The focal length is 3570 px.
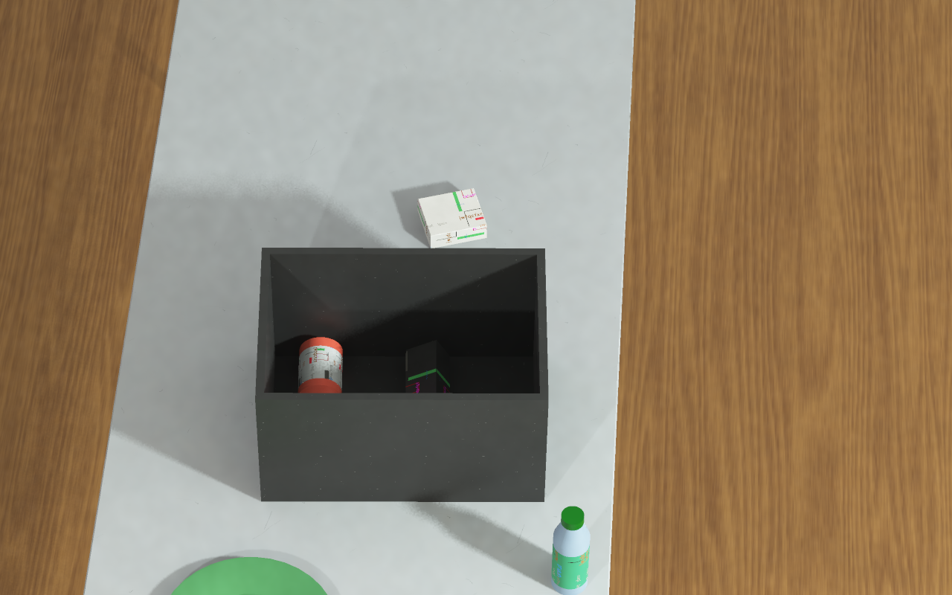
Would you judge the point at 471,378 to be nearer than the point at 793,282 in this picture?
Yes

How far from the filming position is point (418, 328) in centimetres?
489.6

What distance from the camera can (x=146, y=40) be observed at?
21.135ft

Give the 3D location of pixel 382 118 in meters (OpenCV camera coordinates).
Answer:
(-0.137, -0.263, 5.236)

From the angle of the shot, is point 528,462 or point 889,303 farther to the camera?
point 889,303

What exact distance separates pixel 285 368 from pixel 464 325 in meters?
0.257

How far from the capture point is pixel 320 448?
15.402 feet

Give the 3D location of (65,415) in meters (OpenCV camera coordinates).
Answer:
(-0.678, 0.195, 5.887)

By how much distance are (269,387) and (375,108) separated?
0.631 m

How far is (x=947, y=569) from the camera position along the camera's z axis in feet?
18.715

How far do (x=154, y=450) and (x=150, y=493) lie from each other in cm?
7.3

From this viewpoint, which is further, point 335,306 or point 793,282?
point 793,282

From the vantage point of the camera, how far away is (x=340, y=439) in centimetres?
467.9

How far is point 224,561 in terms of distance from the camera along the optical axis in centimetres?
469.7

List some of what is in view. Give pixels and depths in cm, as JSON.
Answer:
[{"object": "bottle", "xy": [570, 552], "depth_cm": 461.5}]

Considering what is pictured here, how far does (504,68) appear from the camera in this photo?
5.303m

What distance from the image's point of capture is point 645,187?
6.226m

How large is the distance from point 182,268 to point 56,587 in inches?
32.84
